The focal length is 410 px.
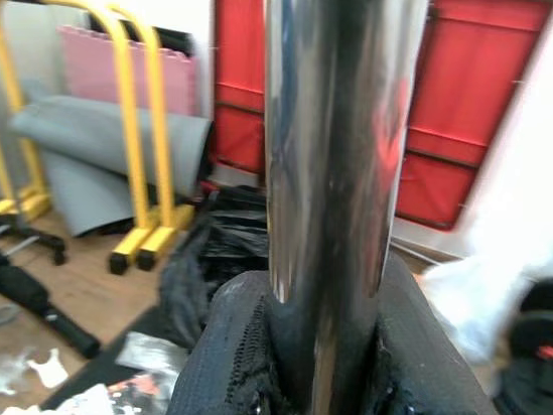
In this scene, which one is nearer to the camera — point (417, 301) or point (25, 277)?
point (417, 301)

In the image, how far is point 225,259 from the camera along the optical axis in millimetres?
1034

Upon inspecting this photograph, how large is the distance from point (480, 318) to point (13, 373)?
3.817ft

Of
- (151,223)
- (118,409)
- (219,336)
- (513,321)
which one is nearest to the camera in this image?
(219,336)

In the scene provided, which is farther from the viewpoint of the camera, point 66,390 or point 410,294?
point 66,390

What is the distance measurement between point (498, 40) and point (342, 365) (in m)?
1.13

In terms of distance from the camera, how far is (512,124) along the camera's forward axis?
111.0cm

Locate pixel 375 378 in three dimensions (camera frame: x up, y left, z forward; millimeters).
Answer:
(-26, -15, 63)

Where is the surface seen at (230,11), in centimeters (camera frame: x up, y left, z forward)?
(56.9, 13.6, 119.4)

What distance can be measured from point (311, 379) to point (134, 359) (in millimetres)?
1060

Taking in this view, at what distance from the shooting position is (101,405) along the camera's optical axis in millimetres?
893

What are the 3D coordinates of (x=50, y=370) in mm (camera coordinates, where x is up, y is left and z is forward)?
(-395, 549, 975)

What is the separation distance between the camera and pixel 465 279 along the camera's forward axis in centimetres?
112.7

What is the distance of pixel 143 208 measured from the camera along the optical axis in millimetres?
1305

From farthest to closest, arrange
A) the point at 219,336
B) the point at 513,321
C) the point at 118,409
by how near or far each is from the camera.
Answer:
the point at 513,321
the point at 118,409
the point at 219,336

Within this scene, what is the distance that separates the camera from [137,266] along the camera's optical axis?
4.226 ft

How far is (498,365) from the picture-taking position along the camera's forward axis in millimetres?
1061

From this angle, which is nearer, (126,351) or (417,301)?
(417,301)

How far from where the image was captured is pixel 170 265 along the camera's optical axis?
956mm

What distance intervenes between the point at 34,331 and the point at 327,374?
1.23 meters

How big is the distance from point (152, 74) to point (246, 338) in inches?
45.13

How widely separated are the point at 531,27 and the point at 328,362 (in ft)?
3.73

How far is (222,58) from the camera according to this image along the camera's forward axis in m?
1.27
